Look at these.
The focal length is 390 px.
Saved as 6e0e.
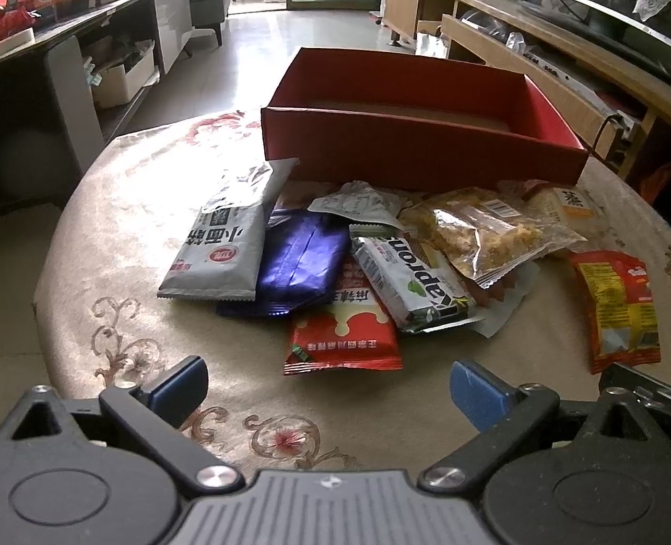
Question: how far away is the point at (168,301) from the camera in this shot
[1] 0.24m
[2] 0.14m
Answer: 1

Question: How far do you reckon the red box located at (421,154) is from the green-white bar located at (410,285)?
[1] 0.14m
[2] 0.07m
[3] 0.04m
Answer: 1

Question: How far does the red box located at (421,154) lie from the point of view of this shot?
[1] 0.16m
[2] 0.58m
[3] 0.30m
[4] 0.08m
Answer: 3

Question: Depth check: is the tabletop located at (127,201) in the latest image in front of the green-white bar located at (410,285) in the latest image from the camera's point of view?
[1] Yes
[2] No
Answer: 2

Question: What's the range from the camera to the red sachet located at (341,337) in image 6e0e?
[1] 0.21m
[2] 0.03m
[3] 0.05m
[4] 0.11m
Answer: 1

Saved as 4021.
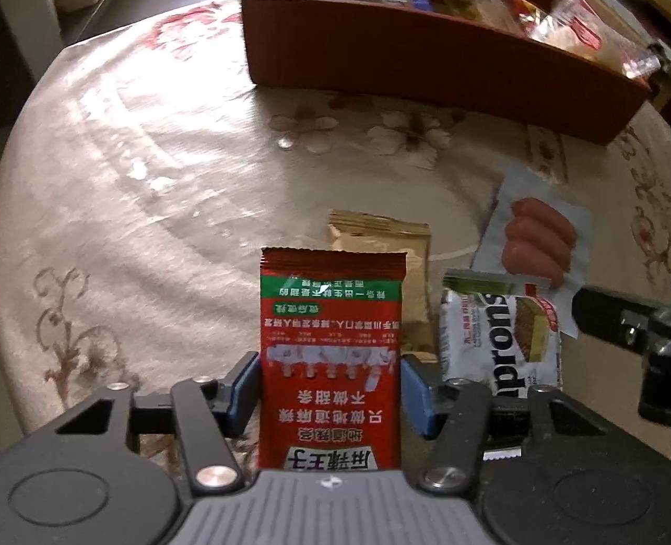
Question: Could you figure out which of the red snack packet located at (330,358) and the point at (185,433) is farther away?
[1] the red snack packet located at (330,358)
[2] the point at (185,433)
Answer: 1

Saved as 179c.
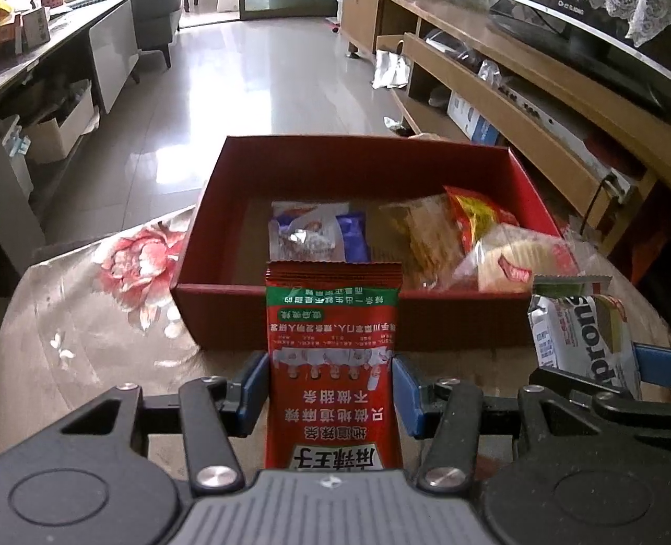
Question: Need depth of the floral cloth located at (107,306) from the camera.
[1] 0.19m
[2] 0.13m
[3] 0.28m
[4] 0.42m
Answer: 3

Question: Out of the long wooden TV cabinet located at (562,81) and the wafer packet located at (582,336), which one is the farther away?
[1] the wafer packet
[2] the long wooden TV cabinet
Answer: 2

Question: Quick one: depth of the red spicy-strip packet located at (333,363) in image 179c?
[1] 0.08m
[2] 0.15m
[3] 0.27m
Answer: 2

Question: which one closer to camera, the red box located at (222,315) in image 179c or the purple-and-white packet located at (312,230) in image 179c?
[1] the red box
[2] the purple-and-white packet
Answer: 1

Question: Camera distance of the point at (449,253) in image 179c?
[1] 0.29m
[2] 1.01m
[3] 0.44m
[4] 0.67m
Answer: 1

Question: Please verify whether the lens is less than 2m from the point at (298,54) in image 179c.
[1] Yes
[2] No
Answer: 1

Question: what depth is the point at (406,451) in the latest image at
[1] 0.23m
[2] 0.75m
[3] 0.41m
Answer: 1

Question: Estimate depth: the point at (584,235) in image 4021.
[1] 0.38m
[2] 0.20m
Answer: 2

